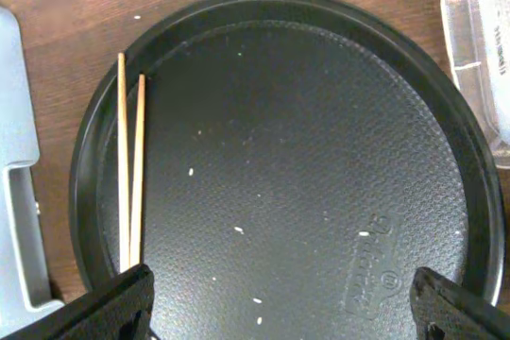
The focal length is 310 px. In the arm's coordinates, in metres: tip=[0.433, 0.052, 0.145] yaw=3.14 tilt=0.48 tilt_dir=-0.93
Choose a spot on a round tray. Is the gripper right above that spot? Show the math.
Round tray: at (322, 185)
Where the gripper would land: (338, 206)
Offset right in the image ≈ -0.013 m
Offset up in the image ≈ 0.015 m
Image right, in the arm's axes = (cos(yaw), sin(yaw)) = (cos(3.14), sin(3.14)) = (-1.000, 0.002)
Image up, in the arm's axes = (-sin(yaw), cos(yaw)) = (-0.002, -1.000)
Move = offset right × image right + offset up × image up = -0.013 × (-1.000, 0.002) + 0.015 × (-0.002, -1.000) = (0.013, -0.015) m
New position = tip + move = (0.433, 0.052) + (0.013, -0.015) = (0.446, 0.037) m
Length of the move = √(0.013² + (-0.015)²) = 0.01985 m
Lined up (within 0.02 m)? 0.01985 < 0.02, so yes
